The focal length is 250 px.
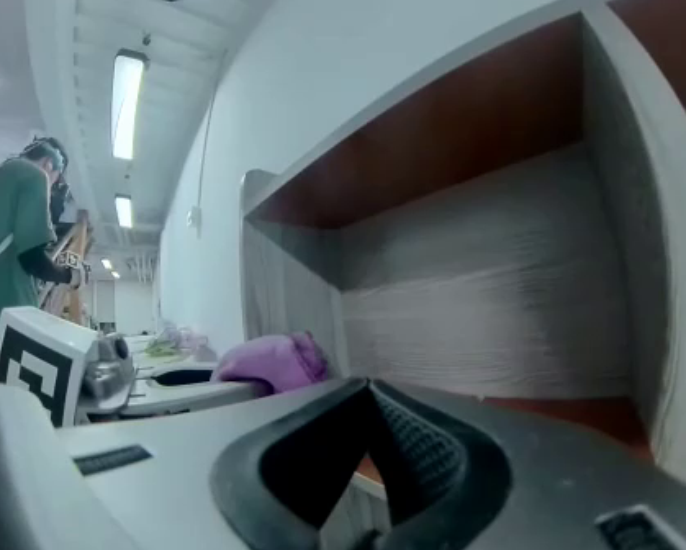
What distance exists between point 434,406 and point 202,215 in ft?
4.231

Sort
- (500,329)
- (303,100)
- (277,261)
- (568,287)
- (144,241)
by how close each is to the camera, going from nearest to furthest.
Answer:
(568,287)
(500,329)
(277,261)
(303,100)
(144,241)

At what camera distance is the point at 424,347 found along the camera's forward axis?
245mm

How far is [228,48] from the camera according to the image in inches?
48.59

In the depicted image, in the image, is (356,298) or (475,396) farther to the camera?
(356,298)

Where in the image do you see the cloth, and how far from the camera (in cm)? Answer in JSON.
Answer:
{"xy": [274, 362], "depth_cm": 18.6}

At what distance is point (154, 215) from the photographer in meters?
3.637

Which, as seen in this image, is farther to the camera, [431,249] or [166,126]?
[166,126]

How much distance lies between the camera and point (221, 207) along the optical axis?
32.67 inches

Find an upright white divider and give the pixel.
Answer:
(660, 252)

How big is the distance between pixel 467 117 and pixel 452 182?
9.9 cm

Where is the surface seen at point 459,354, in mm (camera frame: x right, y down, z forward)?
(110, 78, 217)

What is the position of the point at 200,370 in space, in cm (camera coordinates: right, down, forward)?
(-12.8, 8.6, 20.2)

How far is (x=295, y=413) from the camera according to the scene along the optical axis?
72 mm

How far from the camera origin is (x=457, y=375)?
0.713 feet

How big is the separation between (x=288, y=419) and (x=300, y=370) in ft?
0.409

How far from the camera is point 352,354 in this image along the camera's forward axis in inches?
12.70

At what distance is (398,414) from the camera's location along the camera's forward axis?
0.078 meters

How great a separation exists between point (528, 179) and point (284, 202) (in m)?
0.223
